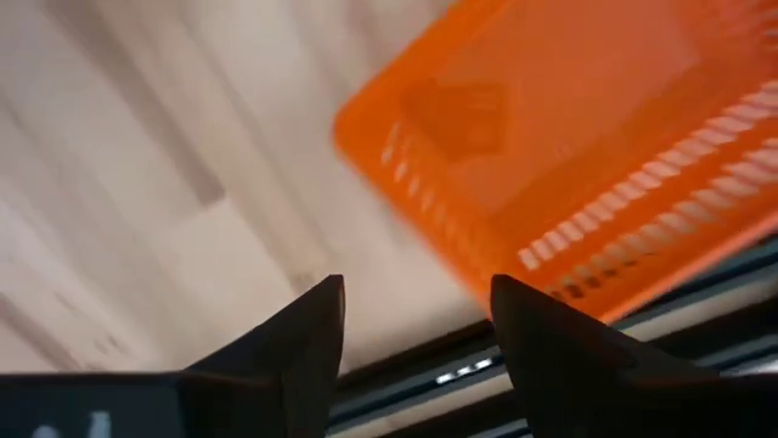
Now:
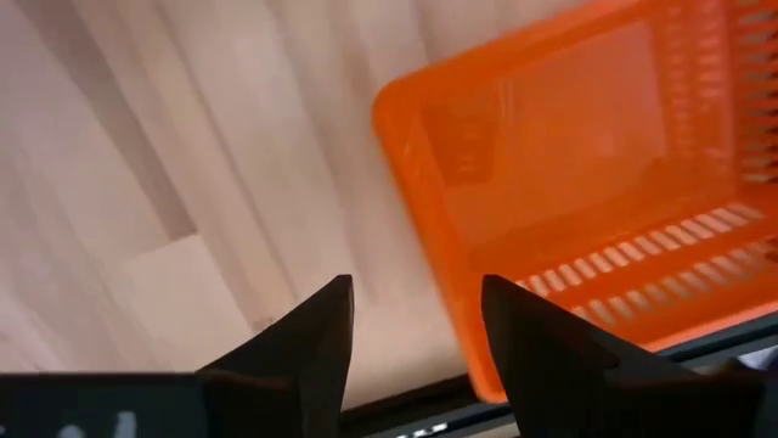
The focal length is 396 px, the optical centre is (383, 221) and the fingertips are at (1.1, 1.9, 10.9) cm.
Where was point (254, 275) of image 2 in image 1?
[286, 233]
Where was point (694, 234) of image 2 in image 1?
[727, 130]
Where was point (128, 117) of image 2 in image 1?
[146, 91]
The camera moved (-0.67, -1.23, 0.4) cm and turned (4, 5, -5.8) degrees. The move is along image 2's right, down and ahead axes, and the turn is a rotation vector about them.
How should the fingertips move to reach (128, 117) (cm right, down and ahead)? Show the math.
Match in image 1: (146, 91)
Lens distortion: small
With the camera's turn undone = (146, 91) rotated by (-4, -5, 5.8) degrees = (117, 89)
Disparity in y = 89 − 117 = -28 px
Pixels from centre = 89 − 221 = -132 px
Depth = (focal length × move down − pixels from centre × move ahead) ÷ disparity = (396 × (-1.23) − (-132) × 0.4) ÷ (-28) = (-487.08 − (-52.8)) ÷ (-28) = -434.28 ÷ (-28) = 15.5 cm
Right of the camera = (x − centre x) × depth ÷ focal length = (128 − 383) × 15.5 ÷ 396 = -10.0 cm
Down from the camera = (y − centre y) × depth ÷ focal length = (117 − 221) × 15.5 ÷ 396 = -4.1 cm
From the fingertips = (right, down, depth) − fingertips = (-10.0, -4.1, 15.5) − (1.1, 1.9, 10.9) = (-11.1, -6.0, 4.6) cm
Is that point where the fingertips would close? no
